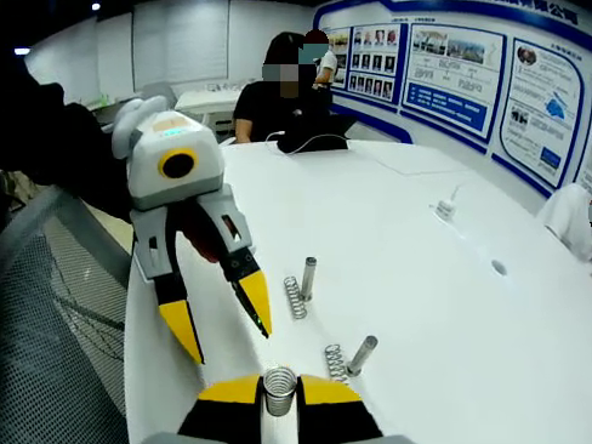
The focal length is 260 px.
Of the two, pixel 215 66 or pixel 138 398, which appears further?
pixel 215 66

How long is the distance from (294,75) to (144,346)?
99.1 cm

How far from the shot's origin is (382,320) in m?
0.265

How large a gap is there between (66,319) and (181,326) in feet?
0.510

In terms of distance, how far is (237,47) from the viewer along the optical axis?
3595 millimetres

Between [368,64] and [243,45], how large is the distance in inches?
86.26

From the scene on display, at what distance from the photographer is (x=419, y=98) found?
229.6 cm

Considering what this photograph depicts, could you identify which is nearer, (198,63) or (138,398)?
(138,398)

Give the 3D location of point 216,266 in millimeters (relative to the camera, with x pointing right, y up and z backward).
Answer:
(-103, -56, -318)

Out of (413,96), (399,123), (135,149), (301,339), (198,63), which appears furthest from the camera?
(198,63)

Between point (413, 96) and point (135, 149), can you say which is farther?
point (413, 96)

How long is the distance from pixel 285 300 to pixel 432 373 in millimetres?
188

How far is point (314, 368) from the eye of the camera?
212 mm

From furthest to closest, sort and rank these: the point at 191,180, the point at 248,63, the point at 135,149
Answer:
the point at 248,63, the point at 191,180, the point at 135,149

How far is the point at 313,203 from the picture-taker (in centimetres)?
47.7

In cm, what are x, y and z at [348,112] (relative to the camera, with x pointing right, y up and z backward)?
(80.2, 167.4, -357.2)

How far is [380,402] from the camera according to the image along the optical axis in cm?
18.3

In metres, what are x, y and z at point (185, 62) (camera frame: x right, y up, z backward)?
(-1.766, 2.750, -3.390)

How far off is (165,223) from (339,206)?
0.344 meters

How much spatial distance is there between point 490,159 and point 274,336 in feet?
7.703

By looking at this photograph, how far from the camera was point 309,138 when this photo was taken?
731mm

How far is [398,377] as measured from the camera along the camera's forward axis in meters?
0.205

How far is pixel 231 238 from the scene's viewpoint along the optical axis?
193 millimetres
